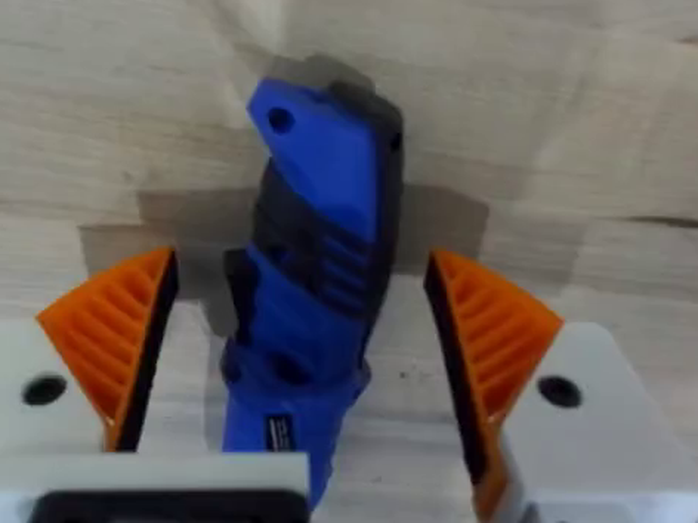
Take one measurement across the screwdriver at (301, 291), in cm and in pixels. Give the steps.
True span: about 5.5 cm
Edges: (227, 280), (382, 304)
Span in the image = sqrt((382 - 227)^2 + (304 - 280)^2) = 157 px
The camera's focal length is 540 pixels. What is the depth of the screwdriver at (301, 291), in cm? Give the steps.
Depth = focal length * true span / span in the image = 540 * 5.5 / 157 = 18.9 cm
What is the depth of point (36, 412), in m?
0.142
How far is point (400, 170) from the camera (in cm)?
17.3
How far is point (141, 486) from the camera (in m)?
0.113
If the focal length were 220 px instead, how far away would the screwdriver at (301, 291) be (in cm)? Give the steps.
Depth = focal length * true span / span in the image = 220 * 5.5 / 157 = 7.7 cm
